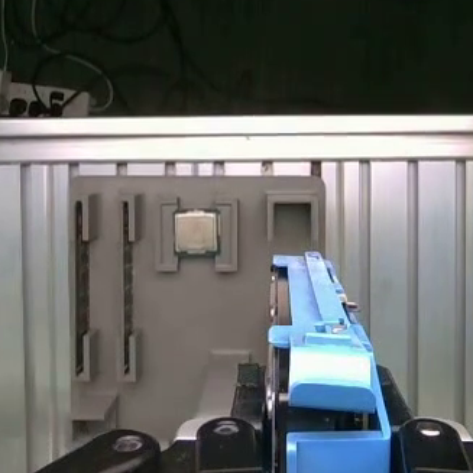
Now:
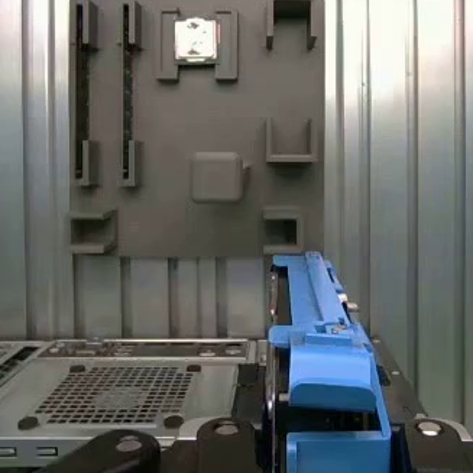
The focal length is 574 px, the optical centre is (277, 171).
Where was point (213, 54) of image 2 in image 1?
[213, 245]
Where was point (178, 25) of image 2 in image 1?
[178, 217]
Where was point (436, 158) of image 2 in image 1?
[436, 341]
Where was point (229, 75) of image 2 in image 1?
[229, 268]
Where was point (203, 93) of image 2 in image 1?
[203, 283]
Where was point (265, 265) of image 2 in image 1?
hidden
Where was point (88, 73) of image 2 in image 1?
[88, 262]
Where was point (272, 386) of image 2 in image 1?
on the gripper
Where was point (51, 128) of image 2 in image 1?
[51, 311]
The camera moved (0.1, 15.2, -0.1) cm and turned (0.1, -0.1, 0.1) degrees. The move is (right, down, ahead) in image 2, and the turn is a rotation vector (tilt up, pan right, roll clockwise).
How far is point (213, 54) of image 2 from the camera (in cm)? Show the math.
In image 1: (213, 245)
Lens distortion: small
With the camera's turn undone = (213, 245) rotated by (-0.1, 0.1, -0.1) degrees = (214, 246)
Disparity in y = 246 - 54 = 192 px
Pixels from centre = 246 - 171 = 75 px
Depth = (focal length × move down - pixels from centre × move ahead) / disparity = (574 × 15.2 - 75 × (-0.1)) / 192 = (8724.8 - (-7.5)) / 192 = 8732.3 / 192 = 45.5 cm
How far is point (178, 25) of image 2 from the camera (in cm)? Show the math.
In image 1: (178, 217)
Lens distortion: small
With the camera's turn undone = (178, 217) rotated by (-0.1, 0.1, -0.1) degrees = (179, 218)
Disparity in y = 218 - 25 = 193 px
Pixels from centre = 218 - 171 = 47 px
Depth = (focal length × move down - pixels from centre × move ahead) / disparity = (574 × 15.2 - 47 × (-0.1)) / 193 = (8724.8 - (-4.7)) / 193 = 8729.5 / 193 = 45.2 cm
